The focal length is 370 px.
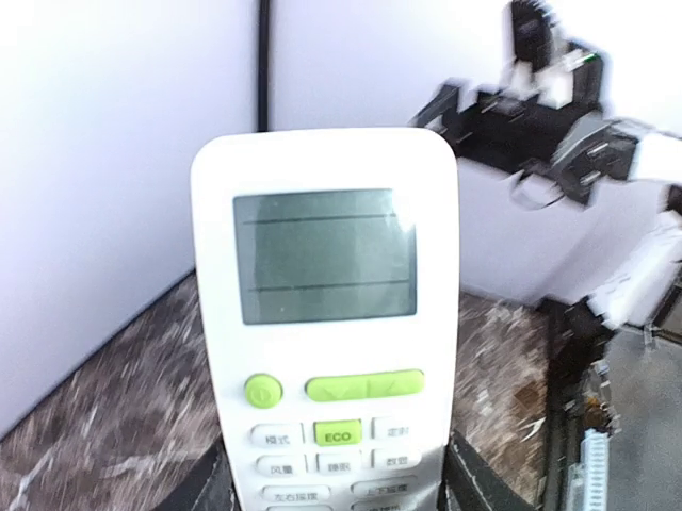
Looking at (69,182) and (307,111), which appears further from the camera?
(307,111)

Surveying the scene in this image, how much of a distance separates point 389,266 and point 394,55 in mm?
690

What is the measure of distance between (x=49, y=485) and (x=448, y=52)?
94.6 centimetres

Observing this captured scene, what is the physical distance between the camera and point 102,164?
479mm

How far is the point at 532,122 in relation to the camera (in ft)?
0.785

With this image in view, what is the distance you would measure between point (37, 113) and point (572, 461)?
0.899 metres

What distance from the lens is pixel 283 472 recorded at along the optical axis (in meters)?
0.077

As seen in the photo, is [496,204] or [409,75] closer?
[409,75]

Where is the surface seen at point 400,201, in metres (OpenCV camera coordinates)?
(0.013, -0.011, 0.070)

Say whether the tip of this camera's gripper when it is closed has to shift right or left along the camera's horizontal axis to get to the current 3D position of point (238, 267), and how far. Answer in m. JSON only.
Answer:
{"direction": "left", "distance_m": 0.021}

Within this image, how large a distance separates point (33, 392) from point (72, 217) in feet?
0.973

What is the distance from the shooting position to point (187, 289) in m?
0.678

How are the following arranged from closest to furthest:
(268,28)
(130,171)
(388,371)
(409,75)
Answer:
(388,371) < (130,171) < (409,75) < (268,28)

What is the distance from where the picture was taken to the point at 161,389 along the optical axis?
487mm

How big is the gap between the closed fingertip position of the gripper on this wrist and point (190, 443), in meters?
0.431

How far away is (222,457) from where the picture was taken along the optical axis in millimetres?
78

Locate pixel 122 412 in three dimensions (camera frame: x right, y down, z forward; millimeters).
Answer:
(-308, 228, 442)

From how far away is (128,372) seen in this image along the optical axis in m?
0.503

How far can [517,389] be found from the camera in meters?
0.524

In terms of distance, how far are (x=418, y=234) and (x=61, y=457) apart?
1.863 feet

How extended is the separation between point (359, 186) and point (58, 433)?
1.919 ft

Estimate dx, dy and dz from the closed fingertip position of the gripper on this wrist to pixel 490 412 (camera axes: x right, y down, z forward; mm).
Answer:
(239, 183, 396)

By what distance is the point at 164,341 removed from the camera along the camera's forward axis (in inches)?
22.23

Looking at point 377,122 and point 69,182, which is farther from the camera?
point 377,122

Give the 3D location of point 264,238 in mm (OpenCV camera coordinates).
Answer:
(-13, -3, 70)

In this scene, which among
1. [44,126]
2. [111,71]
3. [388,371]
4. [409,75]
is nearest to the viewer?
[388,371]

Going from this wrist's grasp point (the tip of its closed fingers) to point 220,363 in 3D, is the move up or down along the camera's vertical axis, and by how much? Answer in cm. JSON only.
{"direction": "up", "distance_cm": 3.1}
